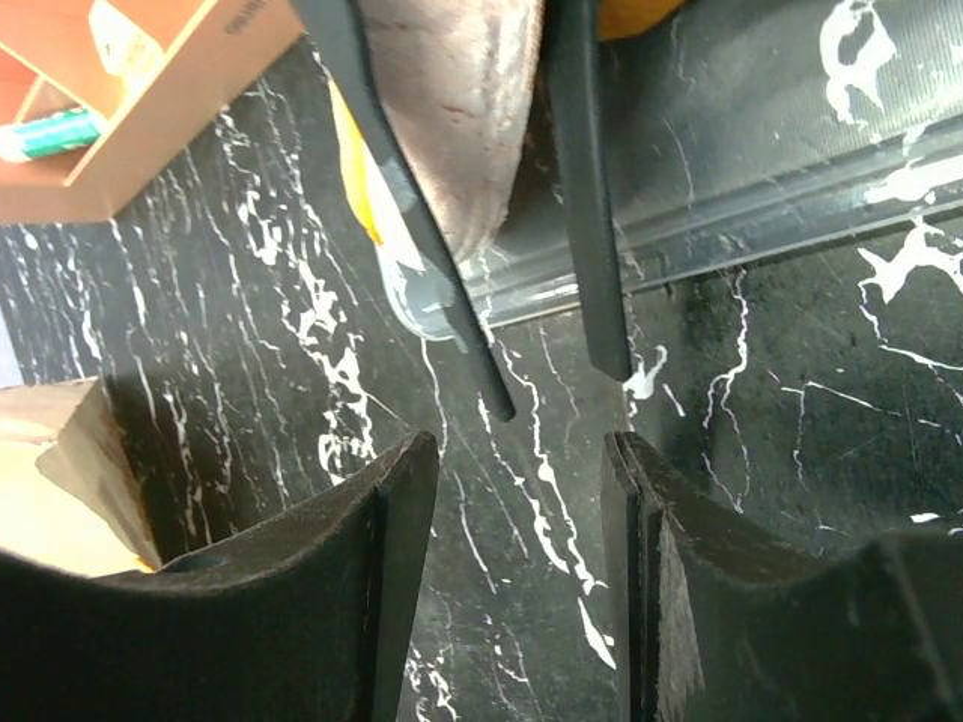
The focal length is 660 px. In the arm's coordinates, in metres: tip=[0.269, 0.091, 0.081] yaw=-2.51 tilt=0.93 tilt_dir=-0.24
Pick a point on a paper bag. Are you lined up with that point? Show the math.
Paper bag: at (27, 488)
Where the gripper would land if lowered straight down: (670, 385)
Gap right in the picture ≈ -0.319 m
Gap up in the picture ≈ -0.087 m
Picture right, in the arm's axes = (cos(yaw), sin(yaw)) = (cos(-2.51), sin(-2.51)) = (-0.807, -0.590)
Picture up, in the arm's axes = (-sin(yaw), cos(yaw)) = (0.590, -0.807)
Move = gap right × picture right + gap up × picture up = -0.319 × (-0.807, -0.590) + (-0.087) × (0.590, -0.807) = (0.206, 0.258) m
Goal = tip + move = (0.269, 0.091) + (0.206, 0.258) = (0.475, 0.349) m
Distance to move = √(0.206² + 0.258²) = 0.330 m
Lined up (within 0.02 m)? 0.330 ≥ 0.02, so no
